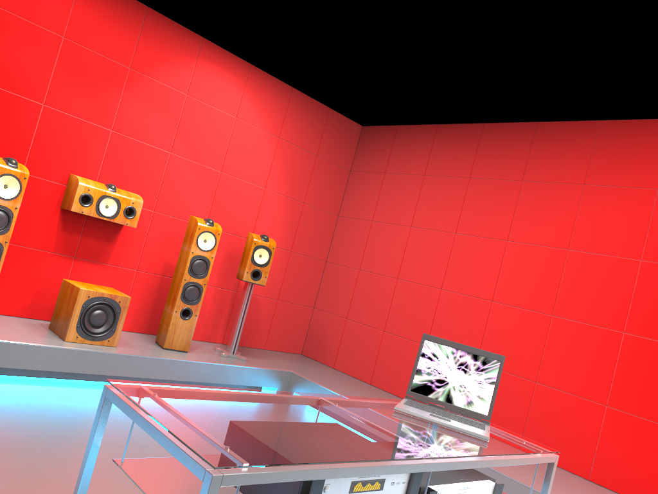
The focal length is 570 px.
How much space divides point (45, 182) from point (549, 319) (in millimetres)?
3776

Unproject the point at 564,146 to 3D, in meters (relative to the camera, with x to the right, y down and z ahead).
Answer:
(1.82, -0.78, 4.40)

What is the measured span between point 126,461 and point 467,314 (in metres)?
3.56

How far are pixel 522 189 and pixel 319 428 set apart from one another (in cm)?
353

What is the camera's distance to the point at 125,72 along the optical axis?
14.2 ft

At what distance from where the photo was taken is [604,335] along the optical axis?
3.88m

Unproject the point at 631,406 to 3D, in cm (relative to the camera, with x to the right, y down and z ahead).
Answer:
(195, 102, 367)

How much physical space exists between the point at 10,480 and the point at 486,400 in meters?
1.90

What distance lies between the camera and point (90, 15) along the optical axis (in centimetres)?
412

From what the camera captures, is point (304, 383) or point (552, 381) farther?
point (304, 383)

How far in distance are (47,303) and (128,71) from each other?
1839 millimetres

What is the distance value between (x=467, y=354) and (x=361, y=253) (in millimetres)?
3392

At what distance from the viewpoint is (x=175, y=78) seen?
4614mm

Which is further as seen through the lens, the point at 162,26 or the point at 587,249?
the point at 162,26

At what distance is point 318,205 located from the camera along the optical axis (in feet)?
19.1

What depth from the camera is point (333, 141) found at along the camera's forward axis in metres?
5.83

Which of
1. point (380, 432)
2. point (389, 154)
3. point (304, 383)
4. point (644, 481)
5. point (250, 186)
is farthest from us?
point (389, 154)

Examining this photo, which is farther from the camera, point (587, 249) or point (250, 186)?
point (250, 186)

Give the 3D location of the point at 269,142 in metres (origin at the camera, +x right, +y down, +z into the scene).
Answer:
(-0.55, -0.97, 5.31)

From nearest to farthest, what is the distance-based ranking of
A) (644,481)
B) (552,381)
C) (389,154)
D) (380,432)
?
1. (380,432)
2. (644,481)
3. (552,381)
4. (389,154)

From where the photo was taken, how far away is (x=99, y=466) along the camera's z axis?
8.52 feet

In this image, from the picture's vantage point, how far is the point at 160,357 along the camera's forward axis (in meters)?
3.99

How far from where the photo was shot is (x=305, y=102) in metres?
5.53
